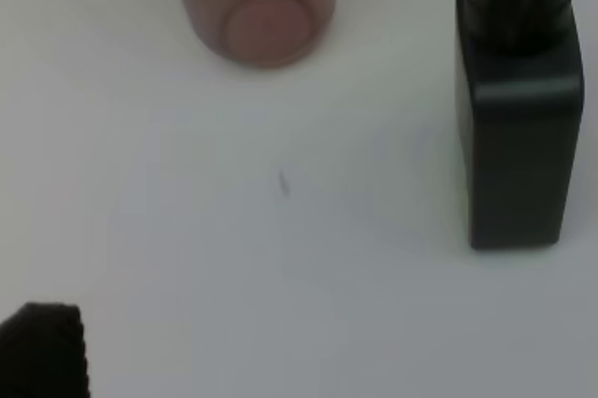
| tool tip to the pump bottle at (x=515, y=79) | 0.17 m. |
